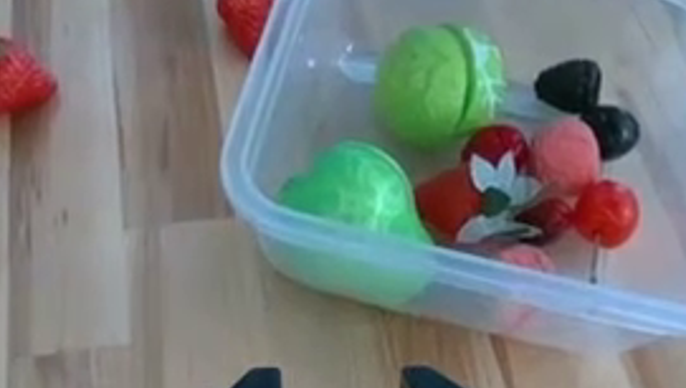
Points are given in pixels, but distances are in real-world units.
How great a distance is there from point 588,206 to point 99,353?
0.624 feet

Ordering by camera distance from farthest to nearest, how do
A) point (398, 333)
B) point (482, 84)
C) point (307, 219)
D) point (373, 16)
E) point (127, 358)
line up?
point (373, 16)
point (482, 84)
point (398, 333)
point (127, 358)
point (307, 219)

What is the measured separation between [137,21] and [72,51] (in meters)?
0.03

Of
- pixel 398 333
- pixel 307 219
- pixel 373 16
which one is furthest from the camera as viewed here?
pixel 373 16

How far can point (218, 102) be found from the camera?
13.66 inches

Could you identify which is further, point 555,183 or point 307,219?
point 555,183

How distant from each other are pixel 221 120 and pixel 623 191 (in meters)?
0.16

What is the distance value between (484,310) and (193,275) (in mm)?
105

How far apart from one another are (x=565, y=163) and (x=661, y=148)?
69mm

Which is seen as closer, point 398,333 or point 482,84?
point 398,333

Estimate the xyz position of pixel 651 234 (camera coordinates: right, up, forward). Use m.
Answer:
(0.123, -0.017, 0.342)

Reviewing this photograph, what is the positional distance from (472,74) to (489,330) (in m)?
0.10

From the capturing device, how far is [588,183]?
0.33m

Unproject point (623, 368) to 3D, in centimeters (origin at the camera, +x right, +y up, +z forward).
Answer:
(10.2, -6.4, 30.7)

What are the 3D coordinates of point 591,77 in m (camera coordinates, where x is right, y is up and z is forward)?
(0.100, 0.047, 0.353)

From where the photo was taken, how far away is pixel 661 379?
0.31m

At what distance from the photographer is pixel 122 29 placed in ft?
1.19

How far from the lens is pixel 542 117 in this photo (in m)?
0.37

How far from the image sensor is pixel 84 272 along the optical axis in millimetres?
295

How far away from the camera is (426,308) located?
0.967 feet

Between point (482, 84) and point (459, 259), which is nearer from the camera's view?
point (459, 259)

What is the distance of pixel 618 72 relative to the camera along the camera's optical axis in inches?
15.35

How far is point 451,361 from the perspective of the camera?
29.8cm
